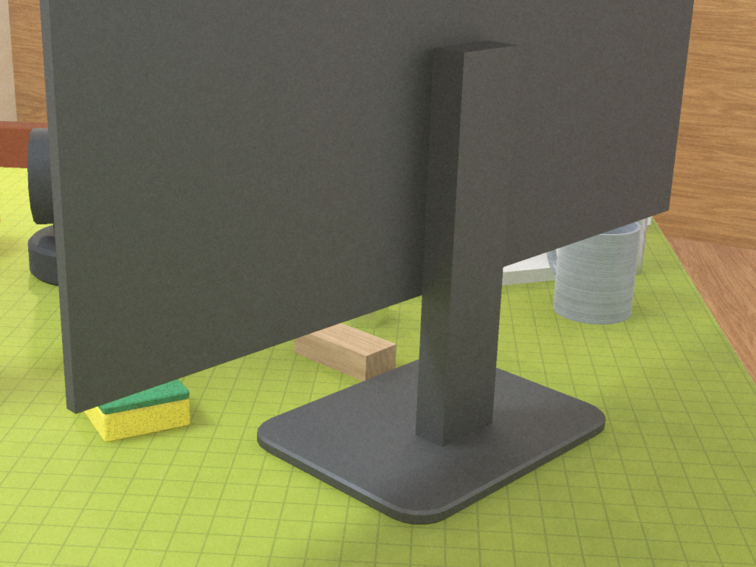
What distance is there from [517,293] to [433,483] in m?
0.405

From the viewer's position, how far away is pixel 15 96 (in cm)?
562.0

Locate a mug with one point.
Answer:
(596,276)

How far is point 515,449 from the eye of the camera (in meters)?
0.796

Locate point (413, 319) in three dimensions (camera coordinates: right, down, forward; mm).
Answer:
(33, 33, 1049)

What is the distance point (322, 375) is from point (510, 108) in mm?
288

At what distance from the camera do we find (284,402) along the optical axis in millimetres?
877

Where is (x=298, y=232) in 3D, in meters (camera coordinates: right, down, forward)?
(-0.047, -0.030, 0.679)

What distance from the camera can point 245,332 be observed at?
0.668 metres

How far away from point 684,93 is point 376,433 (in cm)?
364.8

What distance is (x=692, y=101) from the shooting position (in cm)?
418.8

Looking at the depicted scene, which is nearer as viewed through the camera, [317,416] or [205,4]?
[205,4]

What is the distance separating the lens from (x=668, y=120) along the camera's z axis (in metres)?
0.958

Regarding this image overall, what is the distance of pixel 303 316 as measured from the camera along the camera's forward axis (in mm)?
700

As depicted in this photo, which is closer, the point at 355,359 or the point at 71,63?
the point at 71,63

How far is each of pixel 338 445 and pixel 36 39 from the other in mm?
5090

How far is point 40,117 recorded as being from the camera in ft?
18.342

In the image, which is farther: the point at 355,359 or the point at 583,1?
the point at 355,359
